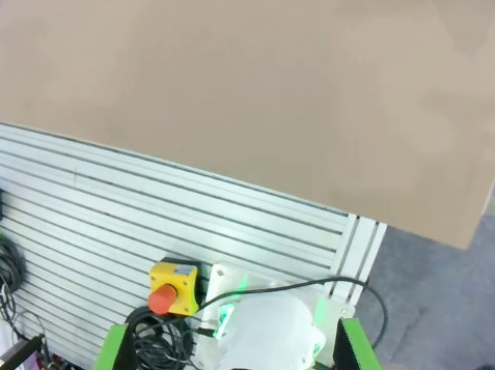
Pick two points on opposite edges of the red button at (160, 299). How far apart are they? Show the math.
Physical size ≈ 5.1 cm
Endpoints: (153, 312), (170, 285)
Size in pixels = √((170 - 153)² + (312 - 285)²) = 32 px
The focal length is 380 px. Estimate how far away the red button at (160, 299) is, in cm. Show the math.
Depth = focal length × physical size / size in pixels = 380 × 5.1 / 32 = 60.6 cm
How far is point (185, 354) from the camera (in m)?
0.689
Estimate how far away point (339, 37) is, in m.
0.336
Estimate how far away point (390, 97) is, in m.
0.342
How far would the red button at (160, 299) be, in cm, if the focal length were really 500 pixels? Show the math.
Depth = focal length × physical size / size in pixels = 500 × 5.1 / 32 = 79.7 cm
